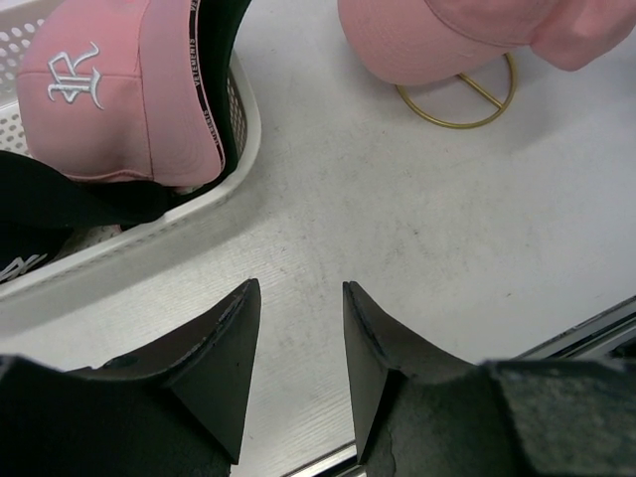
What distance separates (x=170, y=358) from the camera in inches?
3.01

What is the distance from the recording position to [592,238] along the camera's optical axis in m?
0.416

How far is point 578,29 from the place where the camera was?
0.270m

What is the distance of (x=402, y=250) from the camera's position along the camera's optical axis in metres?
0.400

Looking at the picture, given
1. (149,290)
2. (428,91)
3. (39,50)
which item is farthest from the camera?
(428,91)

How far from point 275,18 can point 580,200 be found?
399 millimetres

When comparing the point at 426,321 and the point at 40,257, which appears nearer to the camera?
the point at 40,257

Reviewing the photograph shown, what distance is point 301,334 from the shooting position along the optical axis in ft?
1.237

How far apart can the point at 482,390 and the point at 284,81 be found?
0.444 metres

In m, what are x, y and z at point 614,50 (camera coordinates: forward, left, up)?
(0.467, -0.361, 0.233)

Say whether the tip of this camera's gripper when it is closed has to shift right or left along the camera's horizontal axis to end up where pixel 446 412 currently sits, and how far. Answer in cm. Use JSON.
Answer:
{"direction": "right", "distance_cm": 2.0}

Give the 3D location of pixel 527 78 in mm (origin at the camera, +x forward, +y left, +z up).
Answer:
(451, -247, 192)

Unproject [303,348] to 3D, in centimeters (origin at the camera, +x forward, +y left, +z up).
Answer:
(37.4, 1.2, -10.1)

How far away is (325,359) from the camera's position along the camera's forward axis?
374 mm

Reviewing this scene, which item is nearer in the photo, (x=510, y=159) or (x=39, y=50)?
(x=39, y=50)

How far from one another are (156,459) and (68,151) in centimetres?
31.4

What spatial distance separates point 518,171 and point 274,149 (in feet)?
0.876

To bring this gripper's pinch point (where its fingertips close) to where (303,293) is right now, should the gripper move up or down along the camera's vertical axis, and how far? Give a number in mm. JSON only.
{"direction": "down", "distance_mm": 33}

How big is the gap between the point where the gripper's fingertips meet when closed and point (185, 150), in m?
0.184

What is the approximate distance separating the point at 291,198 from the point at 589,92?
0.373 m

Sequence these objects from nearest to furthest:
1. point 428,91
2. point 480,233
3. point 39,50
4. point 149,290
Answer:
point 39,50
point 149,290
point 480,233
point 428,91

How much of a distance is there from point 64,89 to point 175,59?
104mm

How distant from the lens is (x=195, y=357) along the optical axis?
7.8cm

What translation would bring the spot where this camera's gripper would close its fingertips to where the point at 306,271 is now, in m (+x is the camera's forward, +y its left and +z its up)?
(0.241, 0.004, -0.012)

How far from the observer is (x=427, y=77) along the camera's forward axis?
352mm

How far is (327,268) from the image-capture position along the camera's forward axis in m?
0.392

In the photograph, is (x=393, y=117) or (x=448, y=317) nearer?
(x=448, y=317)
